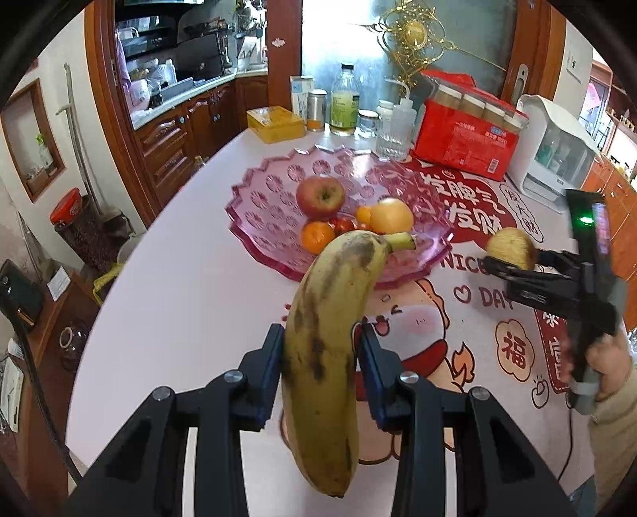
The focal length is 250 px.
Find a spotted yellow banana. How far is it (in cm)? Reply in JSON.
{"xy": [322, 349], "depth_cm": 9.1}
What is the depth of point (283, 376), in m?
0.096
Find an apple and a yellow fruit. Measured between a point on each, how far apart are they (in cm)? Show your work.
Apple: at (321, 198), depth ≈ 30.3 cm
Yellow fruit: at (391, 217), depth ≈ 27.3 cm
Difference across the image ≈ 8.7 cm
Depth difference = 30.3 − 27.3 = 3.0 cm
Total distance = √(difference across the image² + depth difference²) = √(8.7² + 3.0²) = 9.2 cm
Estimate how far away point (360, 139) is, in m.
0.551
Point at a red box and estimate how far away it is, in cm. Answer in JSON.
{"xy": [466, 135], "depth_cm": 41.2}
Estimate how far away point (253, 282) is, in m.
0.281
